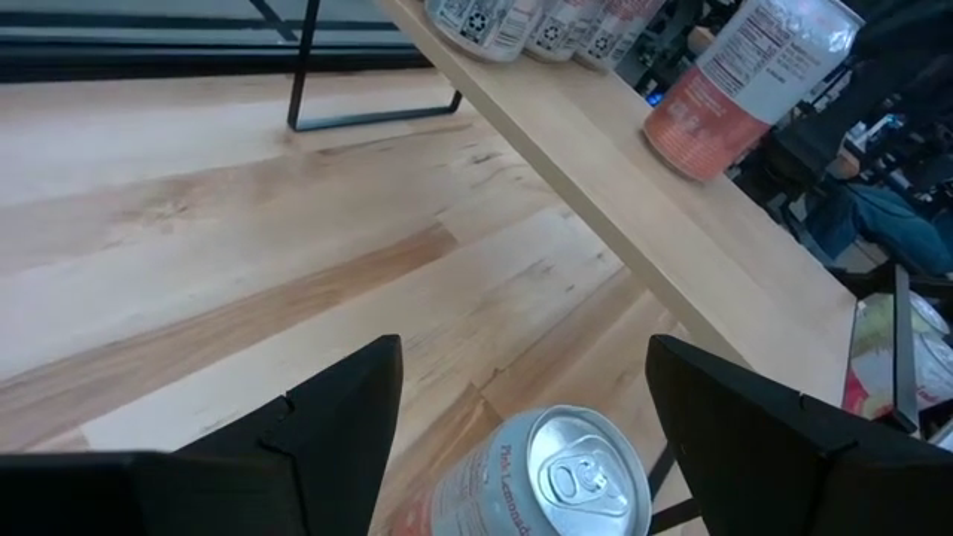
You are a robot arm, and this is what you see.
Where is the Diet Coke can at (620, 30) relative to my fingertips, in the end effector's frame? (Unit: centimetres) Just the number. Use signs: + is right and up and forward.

8.4, 9.6, 26.8

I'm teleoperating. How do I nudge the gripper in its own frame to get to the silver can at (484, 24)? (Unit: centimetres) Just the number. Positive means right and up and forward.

-0.9, 9.0, 19.2

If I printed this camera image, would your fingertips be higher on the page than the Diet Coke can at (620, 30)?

no

